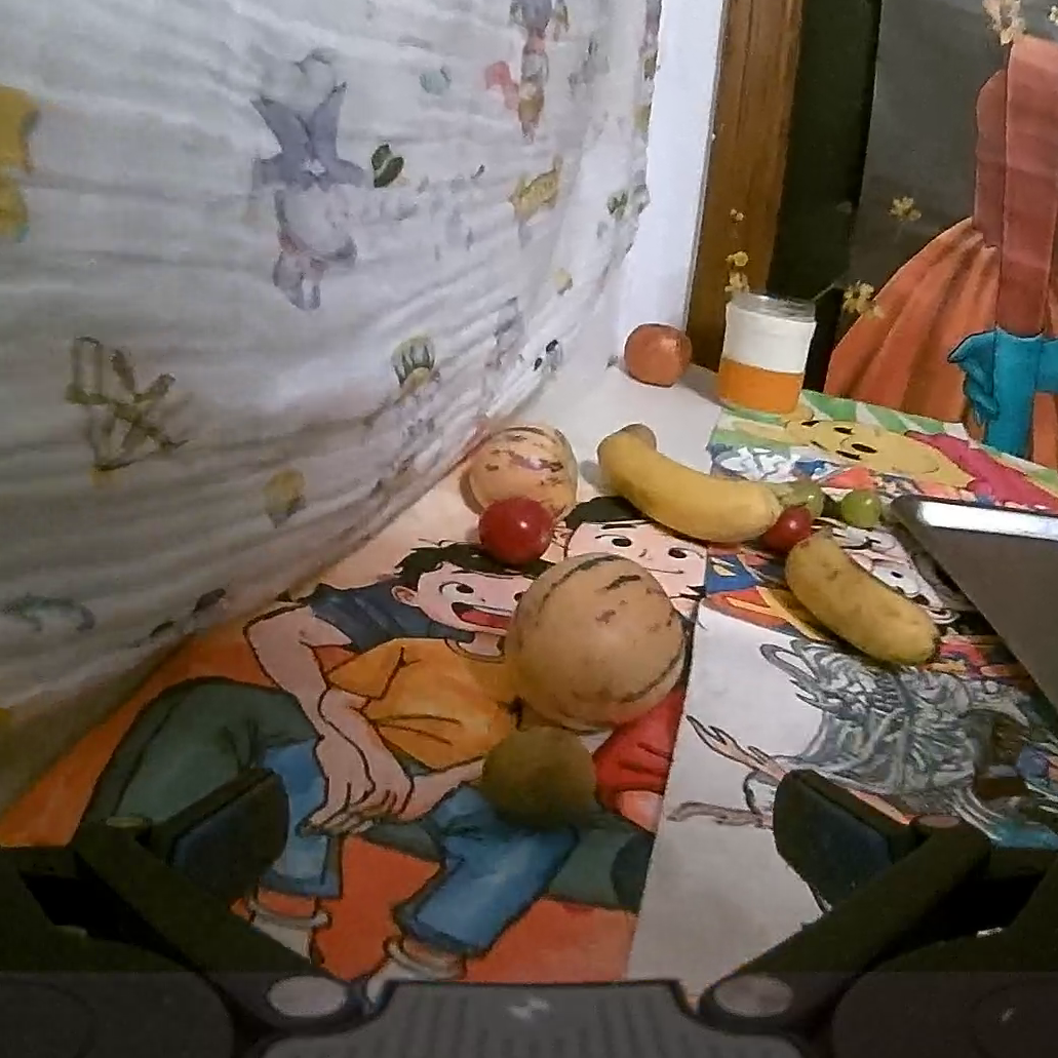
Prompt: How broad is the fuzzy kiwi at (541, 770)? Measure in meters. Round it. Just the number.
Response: 0.03

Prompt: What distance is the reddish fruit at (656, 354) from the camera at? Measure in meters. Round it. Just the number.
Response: 0.68

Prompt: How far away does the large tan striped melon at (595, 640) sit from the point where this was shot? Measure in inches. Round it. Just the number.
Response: 8

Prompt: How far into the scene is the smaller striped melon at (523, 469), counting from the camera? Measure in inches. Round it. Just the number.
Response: 13

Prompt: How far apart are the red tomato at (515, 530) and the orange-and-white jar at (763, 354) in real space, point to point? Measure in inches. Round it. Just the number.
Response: 16

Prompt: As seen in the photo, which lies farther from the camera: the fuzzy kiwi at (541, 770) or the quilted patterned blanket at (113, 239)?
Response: fuzzy kiwi

